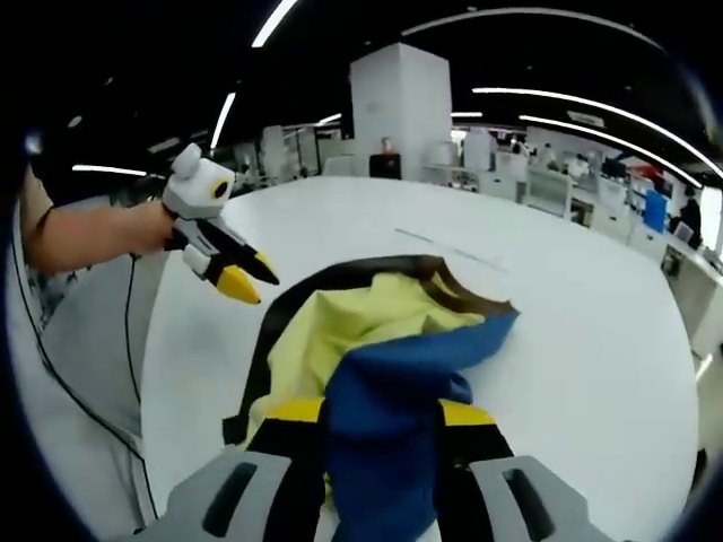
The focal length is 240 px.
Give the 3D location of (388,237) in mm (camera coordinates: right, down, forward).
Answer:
(30, -112, 503)

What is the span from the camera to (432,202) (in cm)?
76.1

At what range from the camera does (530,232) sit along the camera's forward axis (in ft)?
1.705

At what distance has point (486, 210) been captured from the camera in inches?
26.58

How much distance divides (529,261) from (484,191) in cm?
202.1

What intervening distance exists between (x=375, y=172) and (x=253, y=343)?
109.52 inches

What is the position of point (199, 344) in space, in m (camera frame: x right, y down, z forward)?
(-0.236, 0.074, 0.256)

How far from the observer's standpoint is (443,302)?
0.286m

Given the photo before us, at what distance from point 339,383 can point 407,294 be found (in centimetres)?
16.8

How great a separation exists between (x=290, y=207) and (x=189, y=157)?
0.720 metres

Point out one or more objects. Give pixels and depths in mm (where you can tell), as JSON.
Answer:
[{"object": "garment", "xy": [391, 373], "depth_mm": 149}, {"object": "white table", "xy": [586, 339]}]

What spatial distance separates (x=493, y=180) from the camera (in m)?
1.906

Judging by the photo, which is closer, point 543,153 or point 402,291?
point 402,291

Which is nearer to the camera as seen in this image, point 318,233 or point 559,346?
point 559,346

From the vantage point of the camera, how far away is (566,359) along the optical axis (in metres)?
0.196

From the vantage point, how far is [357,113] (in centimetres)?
270.6

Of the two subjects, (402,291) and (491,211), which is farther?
(491,211)

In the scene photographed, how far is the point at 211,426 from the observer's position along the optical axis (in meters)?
0.162
